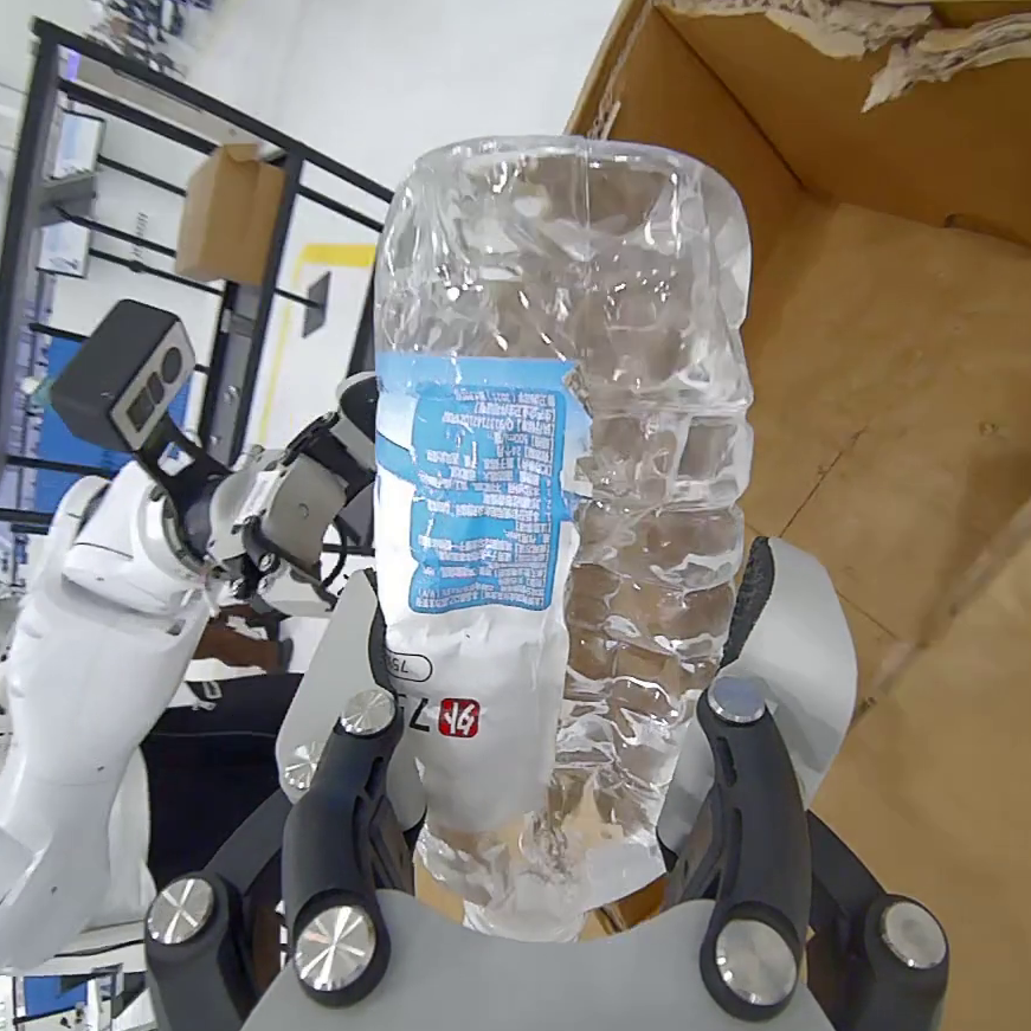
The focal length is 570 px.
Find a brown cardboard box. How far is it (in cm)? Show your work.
Position in the image: (232, 204)
Edges: (216, 278), (244, 145)
Span in the image = √((244 - 216)² + (278 - 145)²) = 136 px
True span ≈ 22.9 cm
Distance = focal length · true span / span in the image = 570 · 22.9 / 136 = 96.0 cm
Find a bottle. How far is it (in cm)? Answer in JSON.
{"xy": [606, 259], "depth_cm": 10.1}
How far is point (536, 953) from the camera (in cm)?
5.8
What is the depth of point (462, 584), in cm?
9.8
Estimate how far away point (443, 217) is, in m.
0.100
